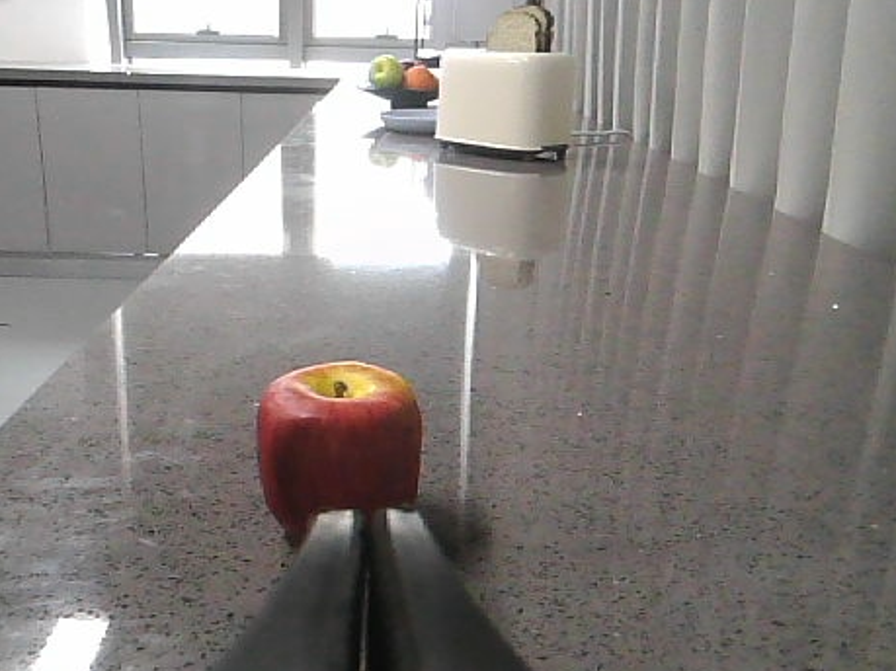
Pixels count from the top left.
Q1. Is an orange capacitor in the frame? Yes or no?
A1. No.

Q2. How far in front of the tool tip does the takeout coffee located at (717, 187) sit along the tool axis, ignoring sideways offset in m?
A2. No takeout coffee in view, so I can't say.

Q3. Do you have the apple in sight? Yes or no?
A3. Yes.

